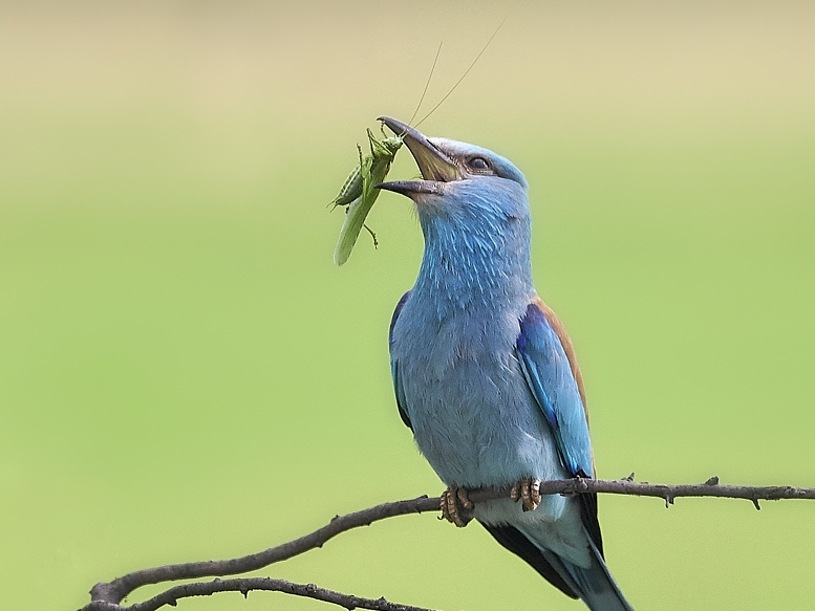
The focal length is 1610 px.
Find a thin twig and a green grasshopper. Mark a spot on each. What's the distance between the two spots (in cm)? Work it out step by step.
Thin twig: at (317, 595), depth ≈ 72.7 cm
Green grasshopper: at (380, 170), depth ≈ 84.9 cm
Difference in the image plane ≈ 20.8 cm
Depth difference = 84.9 − 72.7 = 12.2 cm
Total distance = √(difference in the image plane² + depth difference²) = √(20.8² + 12.2²) = 24.1 cm
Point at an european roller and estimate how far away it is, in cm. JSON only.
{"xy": [497, 376], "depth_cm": 82.2}
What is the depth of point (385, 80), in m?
1.02
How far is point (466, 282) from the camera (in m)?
0.82
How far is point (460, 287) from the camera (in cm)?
82.4
